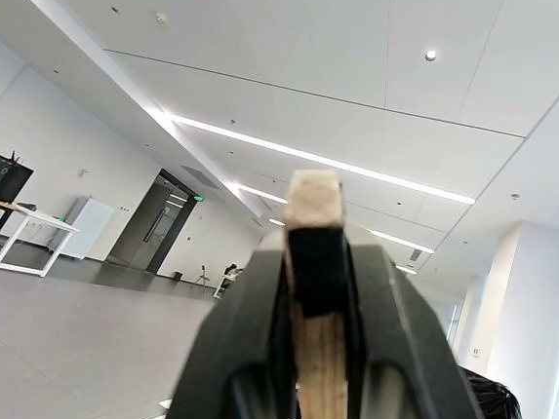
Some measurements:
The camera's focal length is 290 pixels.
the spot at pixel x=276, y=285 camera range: 6.5 cm
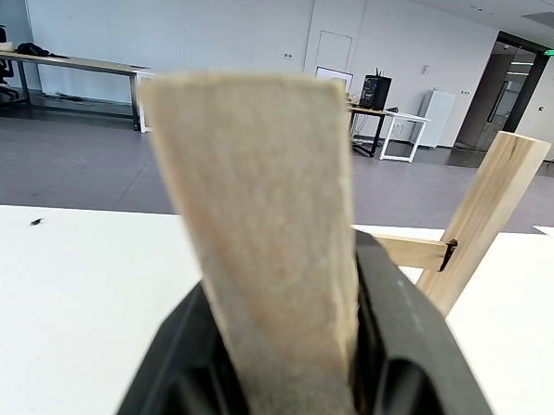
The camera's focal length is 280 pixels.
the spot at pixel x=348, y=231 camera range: 5.5 cm
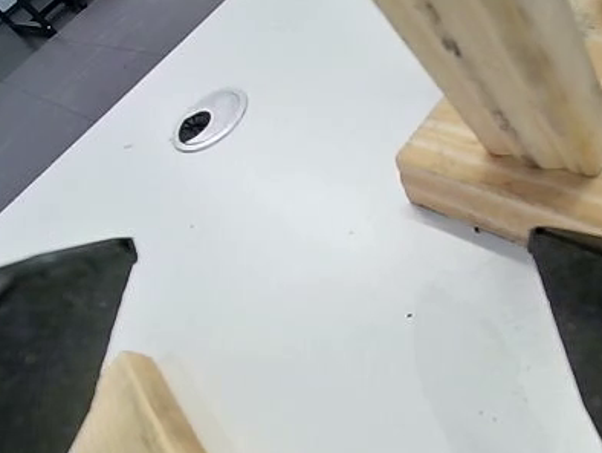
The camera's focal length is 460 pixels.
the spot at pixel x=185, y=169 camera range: 32.7 cm
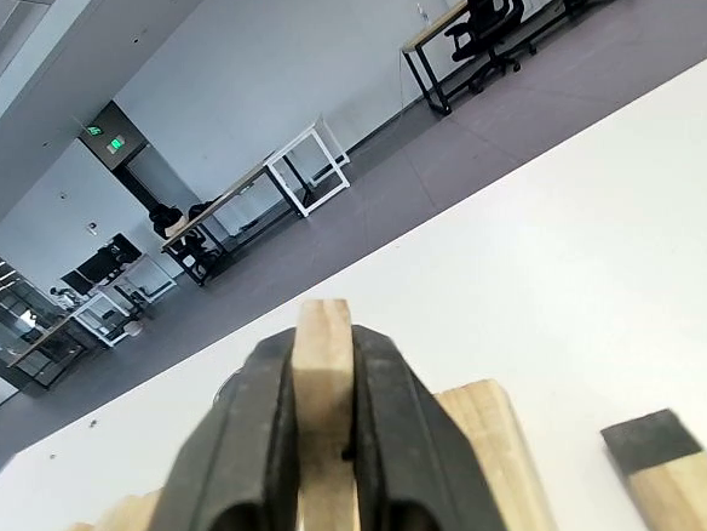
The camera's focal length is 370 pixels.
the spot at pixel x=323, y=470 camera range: 7.5 cm
